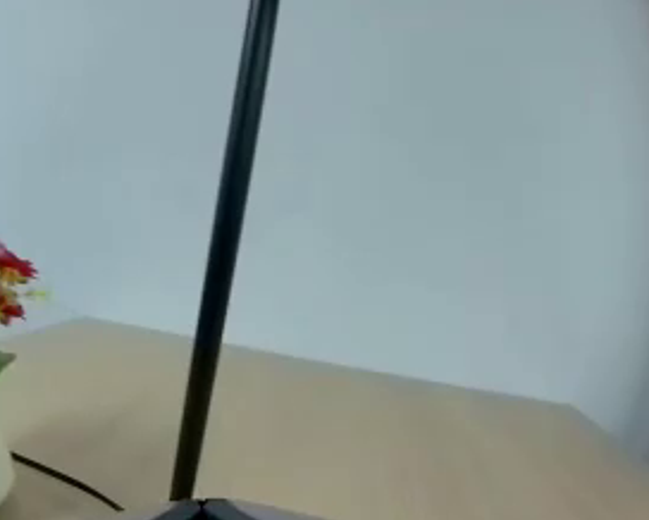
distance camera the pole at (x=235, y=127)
~0.127 m
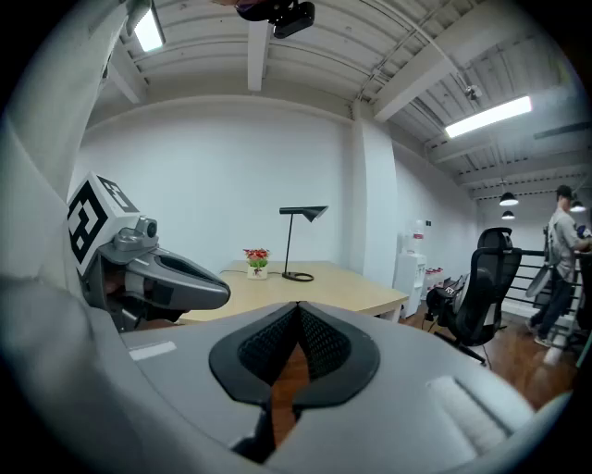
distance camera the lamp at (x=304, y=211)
~0.842 m
